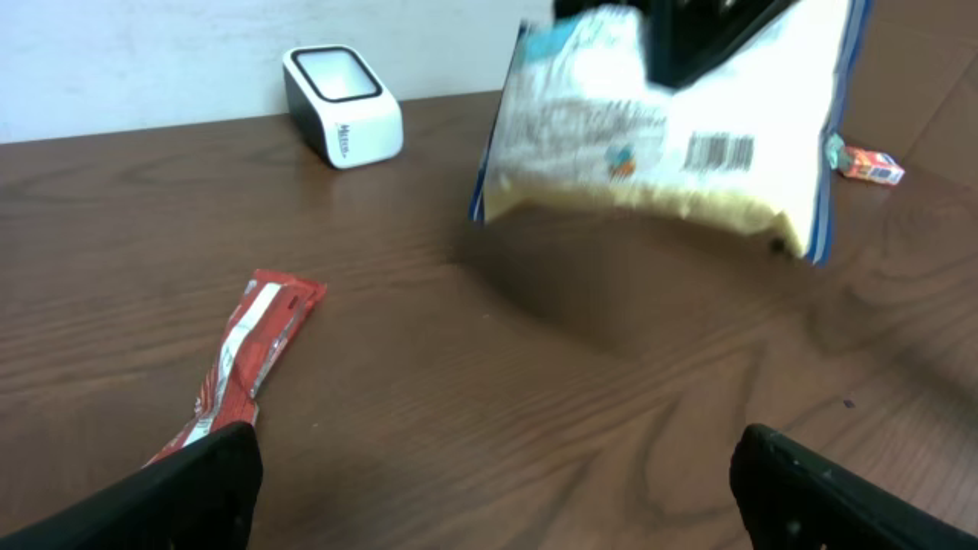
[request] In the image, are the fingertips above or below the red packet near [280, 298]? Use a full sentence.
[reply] The fingertips appear below the red packet near [280, 298] in the image.
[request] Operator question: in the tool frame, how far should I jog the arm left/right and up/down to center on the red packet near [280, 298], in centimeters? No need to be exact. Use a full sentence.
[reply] The sideways and vertical offset from the gripper's axis to the red packet near [280, 298] is 15 cm to the left and 10 cm down.
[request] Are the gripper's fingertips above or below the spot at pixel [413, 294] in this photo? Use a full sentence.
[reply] In the photo, the gripper's fingertips are below the spot at pixel [413, 294].
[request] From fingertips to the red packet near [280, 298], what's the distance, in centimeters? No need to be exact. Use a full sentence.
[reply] The Euclidean distance from the gripper fingertips to the red packet near [280, 298] is 30 cm.
